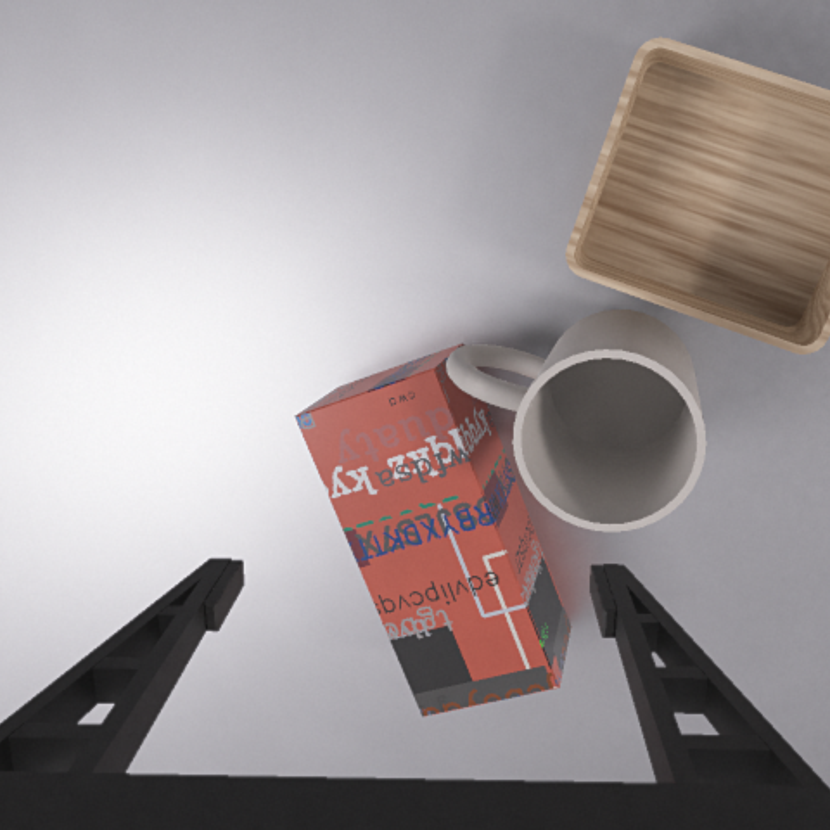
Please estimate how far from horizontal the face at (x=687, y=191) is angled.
0°
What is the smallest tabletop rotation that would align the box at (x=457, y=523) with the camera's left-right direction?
68°
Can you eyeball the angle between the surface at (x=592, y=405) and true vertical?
90°
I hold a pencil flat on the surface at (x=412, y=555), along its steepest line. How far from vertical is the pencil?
90°
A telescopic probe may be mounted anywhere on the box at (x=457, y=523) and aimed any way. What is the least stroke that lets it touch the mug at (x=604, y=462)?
0.5 cm
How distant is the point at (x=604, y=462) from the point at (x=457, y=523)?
7.1 cm
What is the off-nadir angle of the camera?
22°
